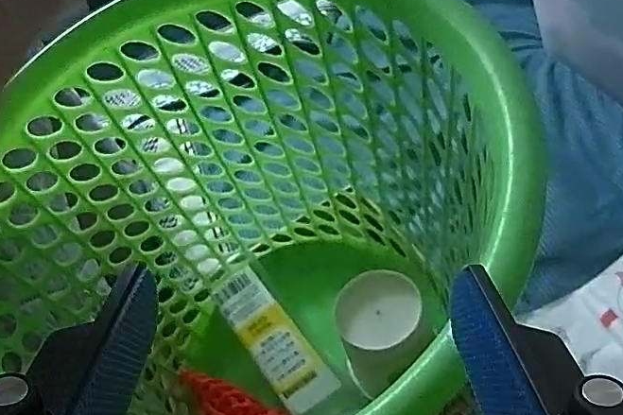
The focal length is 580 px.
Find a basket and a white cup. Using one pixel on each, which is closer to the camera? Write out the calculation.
Basket: pixel (317, 116), depth ≈ 35.2 cm
White cup: pixel (385, 329), depth ≈ 31.2 cm
Compare the depths: 31.2 < 35.2
Answer: white cup
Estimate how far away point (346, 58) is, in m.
0.311
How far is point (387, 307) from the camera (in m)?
0.321
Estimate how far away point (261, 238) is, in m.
0.430
